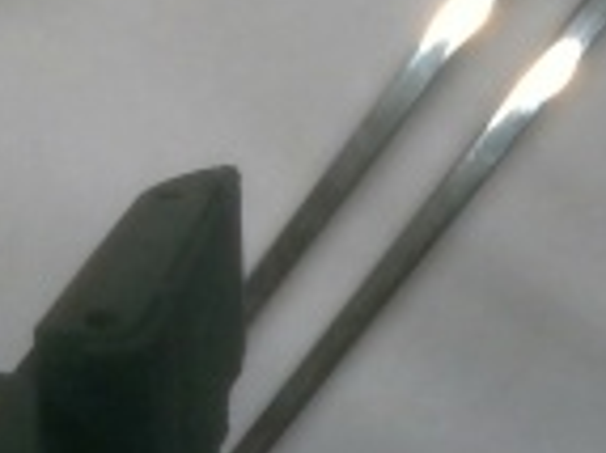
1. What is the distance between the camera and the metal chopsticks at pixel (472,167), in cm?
roughly 15.5 cm
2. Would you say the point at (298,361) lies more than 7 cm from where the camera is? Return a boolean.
true
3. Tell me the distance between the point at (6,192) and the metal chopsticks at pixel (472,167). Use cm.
roughly 7.8 cm
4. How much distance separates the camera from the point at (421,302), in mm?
roughly 155 mm
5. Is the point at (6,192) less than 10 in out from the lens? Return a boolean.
true
